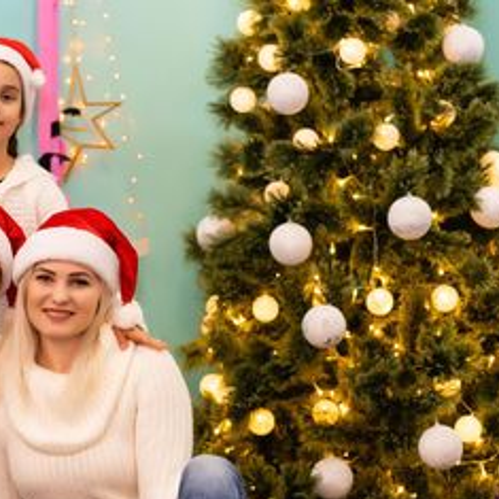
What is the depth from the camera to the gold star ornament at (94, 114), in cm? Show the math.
Edges: (80, 67), (63, 179)
True size across the line of sight ≈ 30.6 cm
Apparent size = √((80 - 63)² + (179 - 67)²) = 113 px
Focal length ≈ 1280 px
Distance from the camera = focal length · true size / apparent size = 1280 · 30.6 / 113 = 346.6 cm
